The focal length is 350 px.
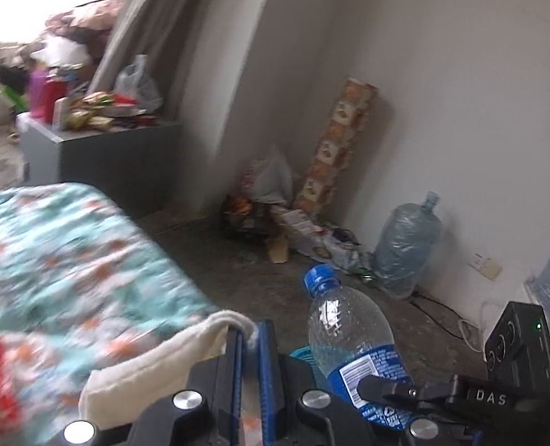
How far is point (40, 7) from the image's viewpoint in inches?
57.37

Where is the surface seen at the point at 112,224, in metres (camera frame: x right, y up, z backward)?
(-0.223, 0.001, -0.440)

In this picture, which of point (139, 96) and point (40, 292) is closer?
point (40, 292)

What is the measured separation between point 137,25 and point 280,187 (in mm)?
1013

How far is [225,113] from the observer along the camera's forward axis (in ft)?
4.440

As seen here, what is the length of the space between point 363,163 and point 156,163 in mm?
1002

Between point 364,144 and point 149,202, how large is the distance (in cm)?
106.9

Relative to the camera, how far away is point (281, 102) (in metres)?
1.612

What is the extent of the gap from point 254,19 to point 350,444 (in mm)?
1398

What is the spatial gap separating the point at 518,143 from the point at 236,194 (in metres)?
1.394

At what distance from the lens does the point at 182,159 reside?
1.509 metres

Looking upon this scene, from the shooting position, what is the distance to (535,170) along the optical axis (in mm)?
1290

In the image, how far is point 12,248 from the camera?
32.0 cm

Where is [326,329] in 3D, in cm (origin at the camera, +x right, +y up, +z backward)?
(3.9, -7.9, -25.0)

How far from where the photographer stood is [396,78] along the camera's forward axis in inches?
59.82

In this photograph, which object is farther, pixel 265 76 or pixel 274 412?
pixel 265 76

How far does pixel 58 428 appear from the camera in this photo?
0.200 metres

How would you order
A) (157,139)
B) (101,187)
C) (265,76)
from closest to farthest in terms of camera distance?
(101,187), (157,139), (265,76)

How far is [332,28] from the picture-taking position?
159.2cm

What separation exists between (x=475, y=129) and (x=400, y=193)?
19.85 inches

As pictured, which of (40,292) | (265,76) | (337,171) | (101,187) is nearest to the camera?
(40,292)

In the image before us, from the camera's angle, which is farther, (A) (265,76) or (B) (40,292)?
(A) (265,76)

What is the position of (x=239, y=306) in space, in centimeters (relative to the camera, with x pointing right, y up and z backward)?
(-11.7, -28.0, -112.9)
